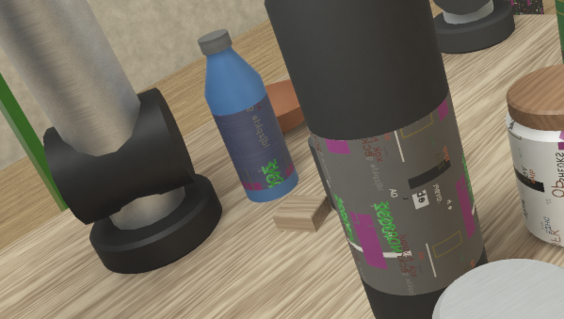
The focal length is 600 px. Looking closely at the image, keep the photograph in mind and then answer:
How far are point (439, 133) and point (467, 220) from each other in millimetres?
67

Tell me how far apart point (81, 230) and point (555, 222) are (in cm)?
51.4

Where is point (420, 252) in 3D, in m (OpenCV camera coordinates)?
(0.083, 0.056, 0.358)

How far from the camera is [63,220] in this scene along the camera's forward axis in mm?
744

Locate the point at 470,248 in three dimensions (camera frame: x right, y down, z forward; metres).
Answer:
(0.118, 0.056, 0.372)

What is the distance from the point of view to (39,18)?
460 mm

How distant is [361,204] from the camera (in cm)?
35.2

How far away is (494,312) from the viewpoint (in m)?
0.23

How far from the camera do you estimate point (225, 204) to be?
0.64 meters

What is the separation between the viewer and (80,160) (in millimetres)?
543

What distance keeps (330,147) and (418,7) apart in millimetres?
90

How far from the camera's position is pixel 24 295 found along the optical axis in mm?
621

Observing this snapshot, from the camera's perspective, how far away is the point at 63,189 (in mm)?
543

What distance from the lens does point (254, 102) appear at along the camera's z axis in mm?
575

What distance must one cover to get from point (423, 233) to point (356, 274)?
133mm

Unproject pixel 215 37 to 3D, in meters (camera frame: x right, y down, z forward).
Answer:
(-0.061, -0.113, 0.559)
